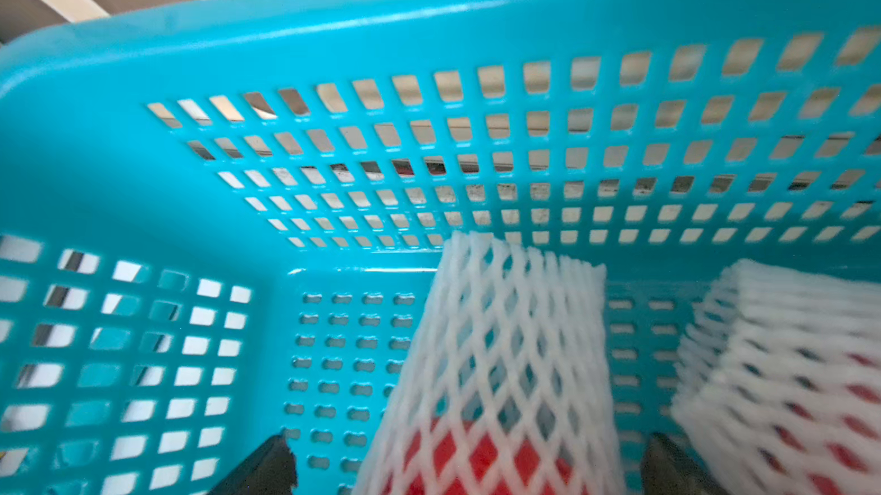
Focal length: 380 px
The camera depth at the teal basket seen at (x=199, y=181) is 0.13 metres.
The side of the gripper that the teal basket seen at (x=199, y=181) is on is the left.
For the arm to point straight at the teal basket seen at (x=199, y=181), its up/down shift in the gripper's own frame is 0.05 metres up.
